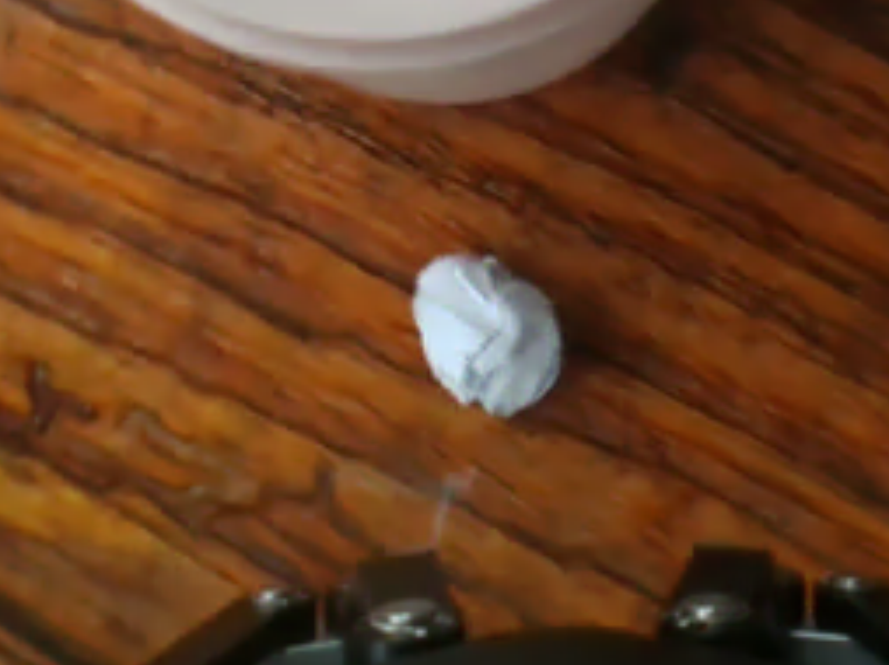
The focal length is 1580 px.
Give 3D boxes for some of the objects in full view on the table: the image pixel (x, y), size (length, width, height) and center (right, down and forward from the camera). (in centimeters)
- crumpled white paper ball: [488, 334]; [3.8, 2.7, 3.3]; [1.0, -0.1, 36.2] cm

